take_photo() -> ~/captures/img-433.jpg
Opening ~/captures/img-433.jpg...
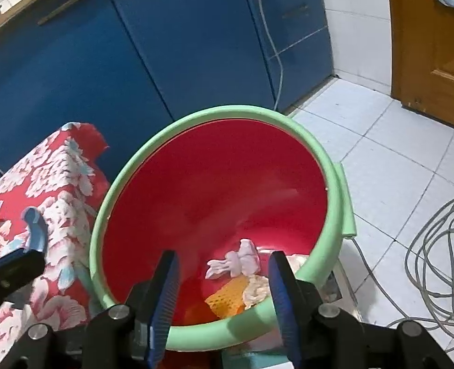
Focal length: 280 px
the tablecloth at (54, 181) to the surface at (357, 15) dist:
112 centimeters
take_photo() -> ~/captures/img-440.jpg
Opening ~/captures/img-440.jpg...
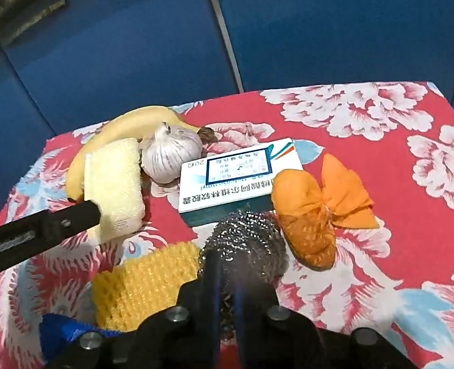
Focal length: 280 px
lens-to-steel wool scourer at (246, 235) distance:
14 centimeters
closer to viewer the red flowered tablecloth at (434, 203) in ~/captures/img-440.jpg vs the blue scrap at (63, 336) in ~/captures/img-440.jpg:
The blue scrap
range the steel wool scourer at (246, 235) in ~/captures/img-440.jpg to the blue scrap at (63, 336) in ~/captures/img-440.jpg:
12 centimeters
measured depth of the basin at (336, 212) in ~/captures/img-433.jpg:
19 centimeters
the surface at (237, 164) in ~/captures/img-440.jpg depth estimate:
21 centimeters
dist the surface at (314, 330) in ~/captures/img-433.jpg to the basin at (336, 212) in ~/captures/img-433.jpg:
13 centimeters
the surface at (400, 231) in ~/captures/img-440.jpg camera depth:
15 centimeters
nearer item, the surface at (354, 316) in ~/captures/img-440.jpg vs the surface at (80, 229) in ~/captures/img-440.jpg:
The surface at (354, 316) in ~/captures/img-440.jpg
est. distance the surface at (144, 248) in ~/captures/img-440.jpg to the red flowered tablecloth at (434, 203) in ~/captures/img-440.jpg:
22 centimeters
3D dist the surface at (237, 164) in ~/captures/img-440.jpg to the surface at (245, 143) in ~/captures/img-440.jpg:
5 centimeters
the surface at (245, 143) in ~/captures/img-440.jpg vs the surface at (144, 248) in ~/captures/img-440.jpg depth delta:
5 centimeters
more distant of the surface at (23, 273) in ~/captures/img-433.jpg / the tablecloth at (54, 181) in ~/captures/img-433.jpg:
The tablecloth at (54, 181) in ~/captures/img-433.jpg
